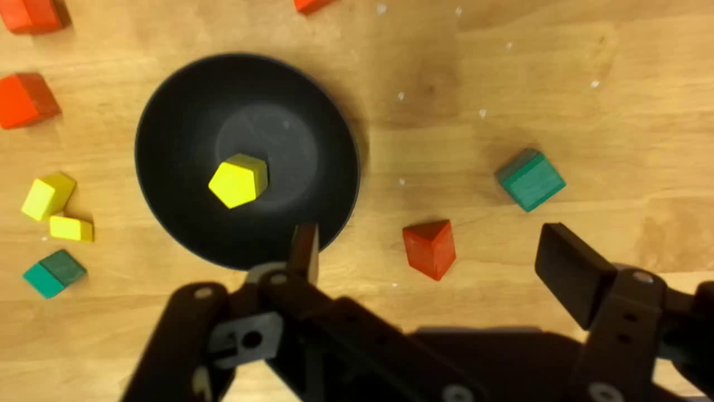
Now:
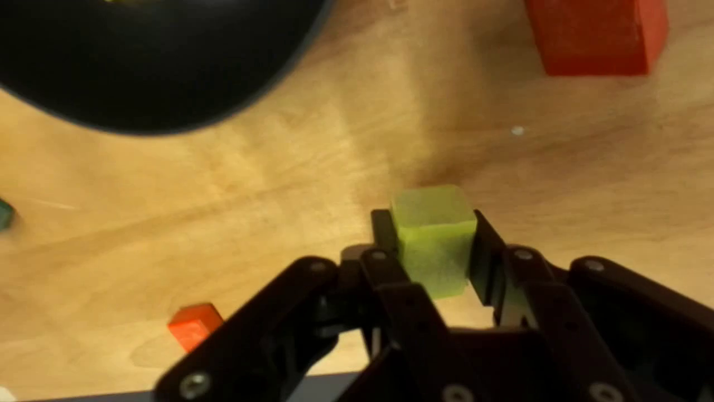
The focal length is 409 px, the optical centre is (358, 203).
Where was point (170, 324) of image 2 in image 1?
hidden
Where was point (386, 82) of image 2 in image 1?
[338, 251]
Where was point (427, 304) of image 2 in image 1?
on the gripper
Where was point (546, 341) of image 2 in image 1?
on the gripper
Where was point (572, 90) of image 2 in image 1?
[418, 272]
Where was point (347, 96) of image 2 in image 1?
[318, 253]
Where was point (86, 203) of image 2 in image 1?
[142, 276]
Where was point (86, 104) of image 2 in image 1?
[204, 246]
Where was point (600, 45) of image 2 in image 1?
[424, 267]
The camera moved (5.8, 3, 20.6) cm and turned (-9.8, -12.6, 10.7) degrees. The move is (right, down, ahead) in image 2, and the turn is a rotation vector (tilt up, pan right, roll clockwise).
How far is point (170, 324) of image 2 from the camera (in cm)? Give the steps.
In image 1: hidden, so can't triangulate
Estimated depth ≈ 27.7 cm
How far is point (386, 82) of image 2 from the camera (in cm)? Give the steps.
In image 1: (338, 251)
Lens distortion: small
Without the rotation = (338, 251) rotated by (9.8, 12.6, -10.7) degrees = (431, 176)
Parallax in y = 176 − 82 = 94 px
Pixels from centre = 176 − 203 = -27 px
Depth = (focal length × move down − pixels from centre × move ahead) / parallax = (409 × 3 − (-27) × 20.6) / 94 = (1227 − (-556.2)) / 94 = 1783.2 / 94 = 19.0 cm
